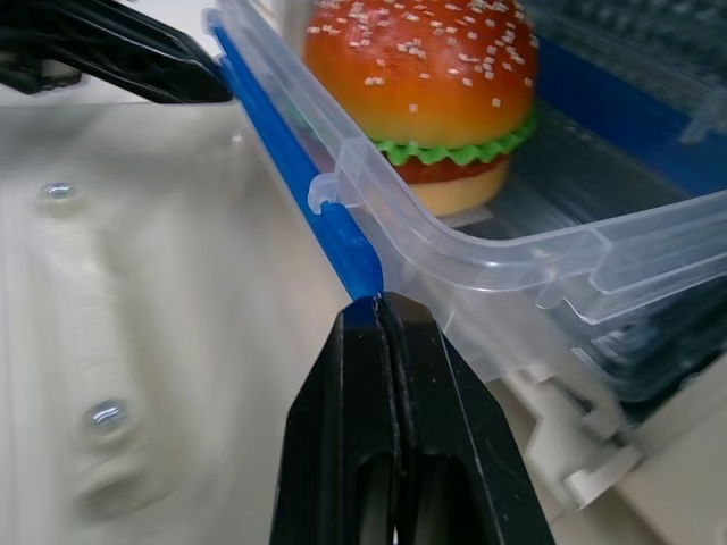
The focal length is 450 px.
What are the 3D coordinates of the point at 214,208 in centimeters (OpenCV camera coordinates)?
(-8.1, -3.6, 25.5)

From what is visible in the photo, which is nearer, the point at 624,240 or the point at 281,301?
the point at 624,240

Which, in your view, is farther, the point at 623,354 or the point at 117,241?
the point at 117,241

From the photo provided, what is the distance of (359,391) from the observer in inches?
2.48

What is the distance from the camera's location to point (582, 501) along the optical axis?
0.450ft

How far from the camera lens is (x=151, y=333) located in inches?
7.38

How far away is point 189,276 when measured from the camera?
215 mm

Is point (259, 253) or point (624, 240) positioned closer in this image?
point (624, 240)

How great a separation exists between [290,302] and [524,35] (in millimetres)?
153

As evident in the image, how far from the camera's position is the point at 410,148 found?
0.175 meters

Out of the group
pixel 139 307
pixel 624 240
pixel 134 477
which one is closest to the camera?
pixel 624 240

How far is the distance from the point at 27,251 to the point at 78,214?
0.032m

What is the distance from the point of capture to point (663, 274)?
0.111 meters

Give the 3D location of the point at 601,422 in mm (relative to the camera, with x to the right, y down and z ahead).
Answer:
(81, 50, 148)

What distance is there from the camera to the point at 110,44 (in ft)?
0.541

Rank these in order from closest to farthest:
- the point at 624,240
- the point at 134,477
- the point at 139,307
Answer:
the point at 624,240
the point at 134,477
the point at 139,307

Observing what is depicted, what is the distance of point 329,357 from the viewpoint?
7.1cm

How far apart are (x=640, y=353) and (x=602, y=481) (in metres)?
0.050

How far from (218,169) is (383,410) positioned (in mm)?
251

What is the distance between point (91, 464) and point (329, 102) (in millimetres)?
139

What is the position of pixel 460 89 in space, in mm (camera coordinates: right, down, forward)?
(39, -69, 167)

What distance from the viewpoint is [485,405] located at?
2.53 inches

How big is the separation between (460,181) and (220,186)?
0.488ft
